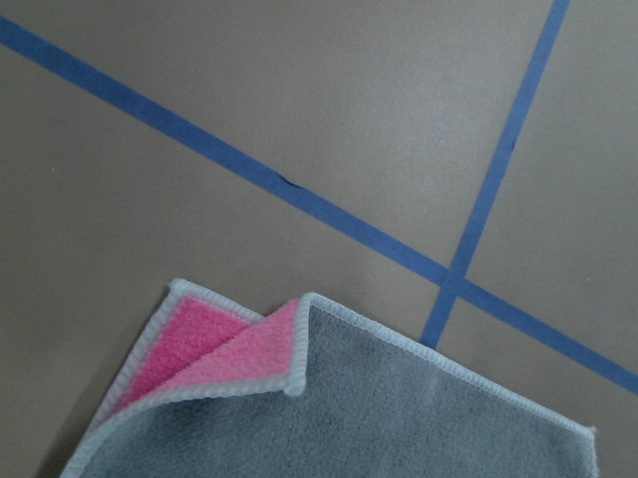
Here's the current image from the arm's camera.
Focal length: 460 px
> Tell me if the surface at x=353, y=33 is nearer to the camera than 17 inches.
yes
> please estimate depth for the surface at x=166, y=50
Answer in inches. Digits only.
7.9
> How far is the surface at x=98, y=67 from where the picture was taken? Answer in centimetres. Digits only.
19.2
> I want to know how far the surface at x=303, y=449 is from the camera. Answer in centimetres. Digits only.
19.9
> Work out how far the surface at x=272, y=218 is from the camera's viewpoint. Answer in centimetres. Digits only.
20.8
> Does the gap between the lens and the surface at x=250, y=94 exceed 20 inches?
no
